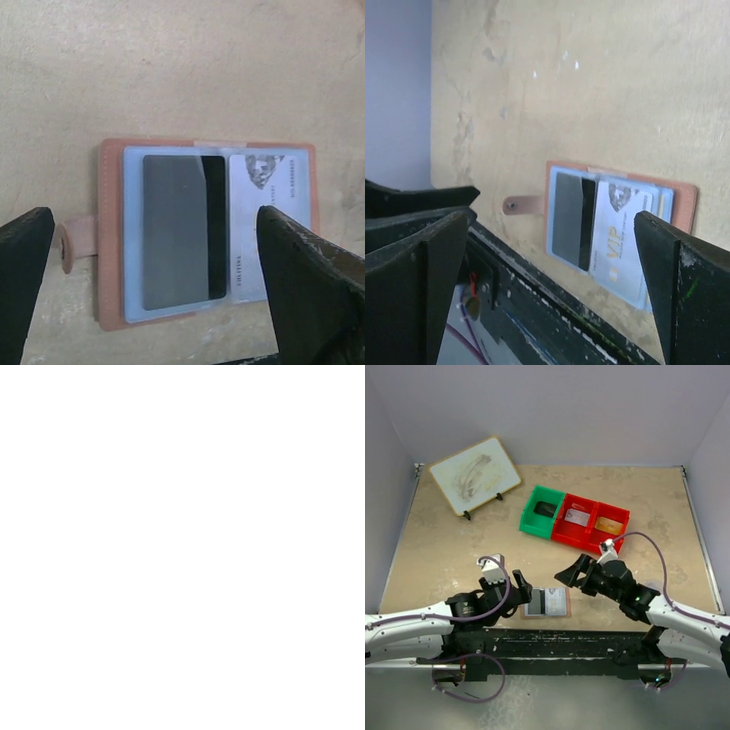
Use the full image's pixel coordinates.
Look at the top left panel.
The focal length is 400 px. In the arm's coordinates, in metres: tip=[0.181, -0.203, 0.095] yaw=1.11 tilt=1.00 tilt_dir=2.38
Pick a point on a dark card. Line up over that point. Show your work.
Dark card: at (183, 230)
Where the gripper would land: (100, 207)
Offset right in the image ≈ 0.047 m
Offset up in the image ≈ -0.014 m
Image right, in the arm's axes = (cos(yaw), sin(yaw)) = (cos(1.11), sin(1.11)) = (0.445, 0.896)
Image up, in the arm's axes = (-sin(yaw), cos(yaw)) = (-0.896, 0.445)
Move = offset right · image right + offset up · image up = 0.047 · (0.445, 0.896) + (-0.014) · (-0.896, 0.445) = (0.033, 0.036) m
Goal = tip + move = (0.181, -0.203) + (0.033, 0.036) = (0.214, -0.167) m
Distance to move = √(0.033² + 0.036²) = 0.049 m
Lined up already (within 0.02 m)? 0.049 ≥ 0.02, so no
